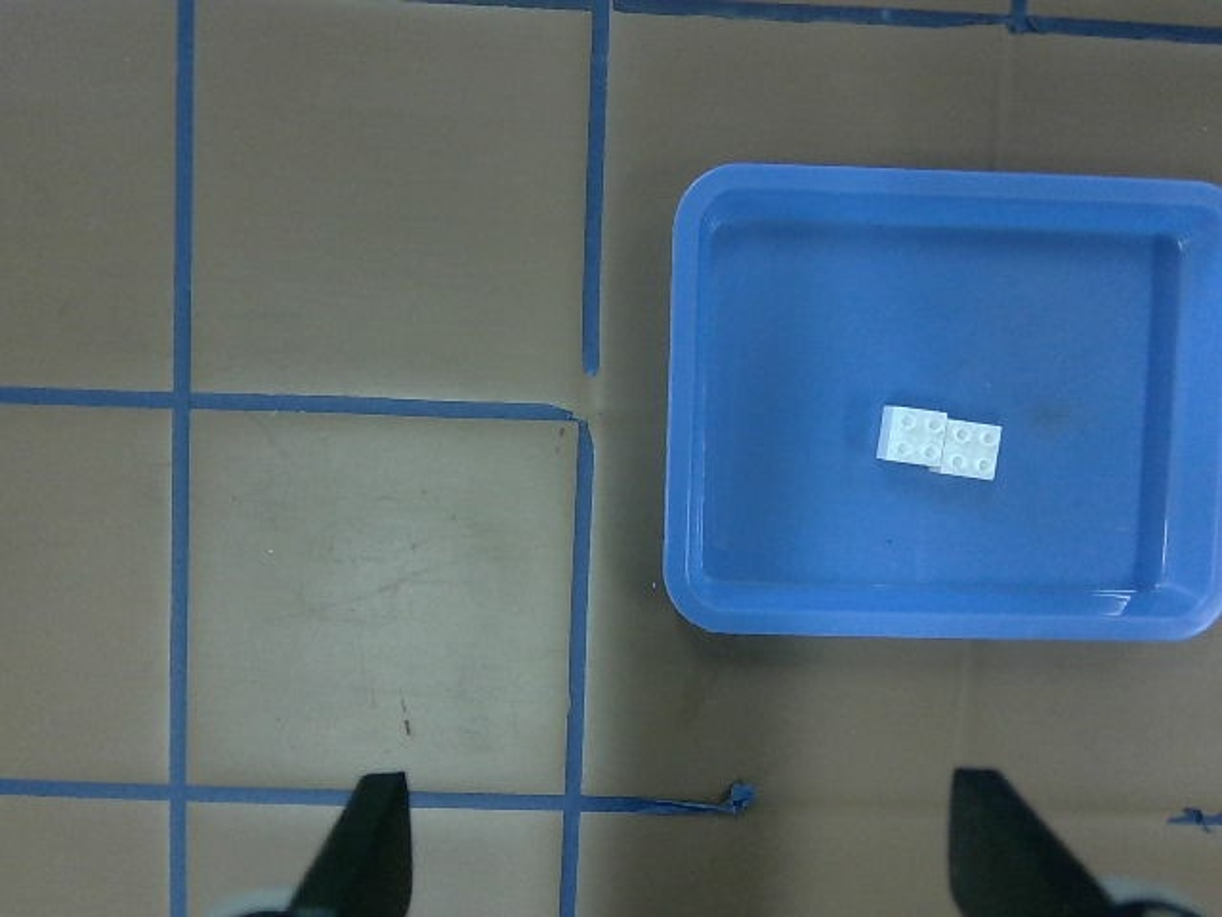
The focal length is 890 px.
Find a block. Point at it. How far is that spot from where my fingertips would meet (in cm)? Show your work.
Where the fingertips would meet: pixel (684, 779), depth ≈ 16.0 cm
Block: pixel (909, 434), depth ≈ 51.8 cm
Forward = object depth - fingertip depth = 51.8 - 16.0 = 35.8 cm
Right of the fingertips ≈ 16.0 cm
Down from the fingertips ≈ -7.4 cm
Straight-line distance = √(forward² + right² + down²) = √(35.8² + 16.0² + (-7.4)²) = 39.9 cm
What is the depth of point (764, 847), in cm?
55.3
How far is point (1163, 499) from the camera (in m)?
0.543
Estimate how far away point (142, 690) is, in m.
0.539
